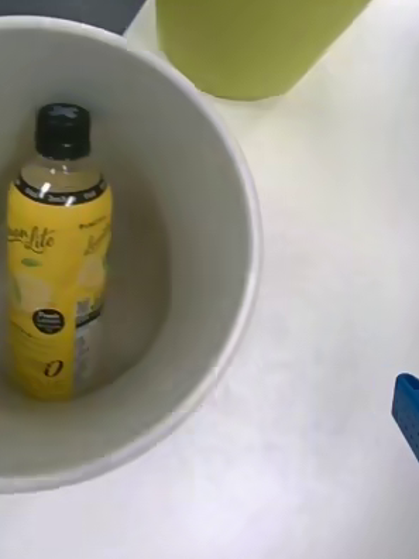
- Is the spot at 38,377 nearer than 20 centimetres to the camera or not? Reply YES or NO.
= NO.
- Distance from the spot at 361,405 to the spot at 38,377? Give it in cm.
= 27.1
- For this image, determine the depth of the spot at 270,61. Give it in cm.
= 42.9
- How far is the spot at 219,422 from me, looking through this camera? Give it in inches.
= 18.2
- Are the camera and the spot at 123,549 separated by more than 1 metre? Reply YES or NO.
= NO.
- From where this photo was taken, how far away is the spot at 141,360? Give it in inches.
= 17.1
